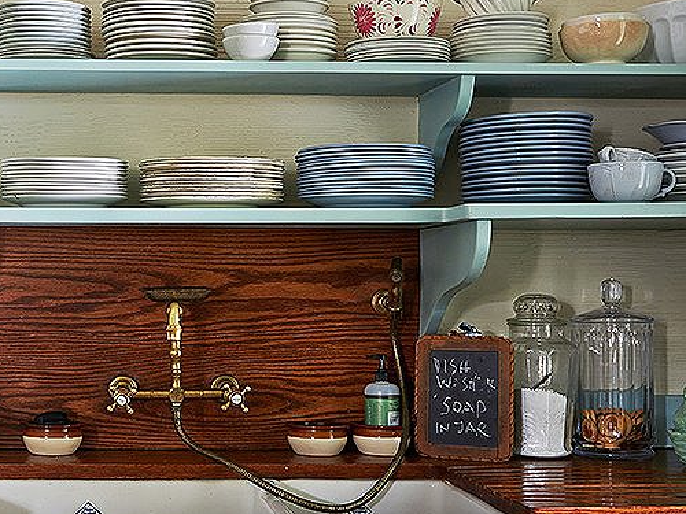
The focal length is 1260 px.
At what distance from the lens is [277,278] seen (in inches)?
106

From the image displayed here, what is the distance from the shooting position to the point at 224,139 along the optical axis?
2.71 metres

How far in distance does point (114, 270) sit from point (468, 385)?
2.53 feet

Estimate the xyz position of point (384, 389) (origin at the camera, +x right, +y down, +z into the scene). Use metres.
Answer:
(0.08, 0.27, 2.61)

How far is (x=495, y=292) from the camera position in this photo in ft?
9.14

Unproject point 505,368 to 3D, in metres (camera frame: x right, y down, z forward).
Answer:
(0.31, 0.21, 2.50)

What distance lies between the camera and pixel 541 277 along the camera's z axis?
9.21 ft

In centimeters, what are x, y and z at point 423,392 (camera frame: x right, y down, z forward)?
(16, 27, 254)

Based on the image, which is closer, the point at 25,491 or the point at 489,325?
the point at 25,491

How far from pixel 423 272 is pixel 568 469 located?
0.52 metres

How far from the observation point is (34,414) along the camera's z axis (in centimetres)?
262

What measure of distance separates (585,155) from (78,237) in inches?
41.0

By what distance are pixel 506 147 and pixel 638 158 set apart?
24cm

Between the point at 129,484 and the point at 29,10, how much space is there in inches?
36.9

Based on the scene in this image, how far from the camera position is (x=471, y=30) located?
2544 mm

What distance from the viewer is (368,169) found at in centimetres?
244

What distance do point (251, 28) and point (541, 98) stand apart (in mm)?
715

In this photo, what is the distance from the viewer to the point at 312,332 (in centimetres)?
271

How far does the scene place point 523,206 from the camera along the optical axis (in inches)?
94.5
